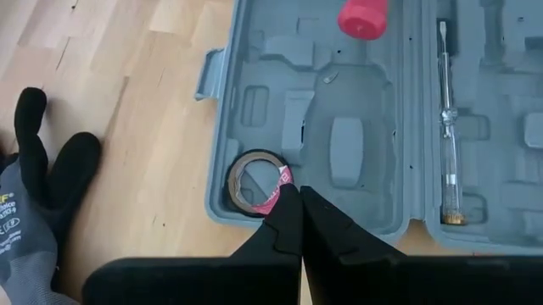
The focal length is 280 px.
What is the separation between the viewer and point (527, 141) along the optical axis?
0.172 m

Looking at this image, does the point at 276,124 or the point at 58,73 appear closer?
the point at 276,124

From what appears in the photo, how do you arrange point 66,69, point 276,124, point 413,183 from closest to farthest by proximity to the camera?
point 413,183 → point 276,124 → point 66,69

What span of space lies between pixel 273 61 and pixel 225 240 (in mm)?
141

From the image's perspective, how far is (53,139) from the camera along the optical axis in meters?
0.230

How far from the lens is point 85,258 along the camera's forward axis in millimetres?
203

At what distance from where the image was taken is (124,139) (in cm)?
22.1

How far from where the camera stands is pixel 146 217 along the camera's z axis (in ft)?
0.670

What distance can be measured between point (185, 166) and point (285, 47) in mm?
120

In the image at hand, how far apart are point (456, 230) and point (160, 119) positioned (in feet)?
0.733

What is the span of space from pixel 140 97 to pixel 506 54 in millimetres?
272

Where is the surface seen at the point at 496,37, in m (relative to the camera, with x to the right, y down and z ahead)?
(0.152, -0.080, 0.185)

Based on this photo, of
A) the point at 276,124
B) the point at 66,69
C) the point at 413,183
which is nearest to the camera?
the point at 413,183

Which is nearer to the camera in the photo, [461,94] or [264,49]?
[461,94]

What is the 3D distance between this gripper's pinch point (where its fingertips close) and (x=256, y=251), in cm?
5.2

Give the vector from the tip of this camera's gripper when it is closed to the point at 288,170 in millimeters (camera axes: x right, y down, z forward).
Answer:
(0, -9, 73)

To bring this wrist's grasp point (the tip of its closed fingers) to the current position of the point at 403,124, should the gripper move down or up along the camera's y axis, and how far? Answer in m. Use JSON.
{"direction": "up", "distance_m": 0.040}

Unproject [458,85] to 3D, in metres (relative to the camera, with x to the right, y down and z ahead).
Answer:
(0.125, -0.047, 0.184)

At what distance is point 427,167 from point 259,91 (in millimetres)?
128

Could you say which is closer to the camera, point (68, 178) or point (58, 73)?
point (68, 178)

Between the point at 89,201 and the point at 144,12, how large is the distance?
0.172m

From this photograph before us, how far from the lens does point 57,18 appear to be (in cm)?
26.0

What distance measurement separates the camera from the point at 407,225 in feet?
0.554

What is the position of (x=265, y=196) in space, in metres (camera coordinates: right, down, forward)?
(-0.005, 0.028, 0.183)

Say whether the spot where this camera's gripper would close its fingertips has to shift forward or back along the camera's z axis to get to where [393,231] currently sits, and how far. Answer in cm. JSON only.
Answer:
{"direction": "forward", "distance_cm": 6.0}

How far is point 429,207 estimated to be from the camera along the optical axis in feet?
0.551

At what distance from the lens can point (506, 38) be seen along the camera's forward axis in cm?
18.3
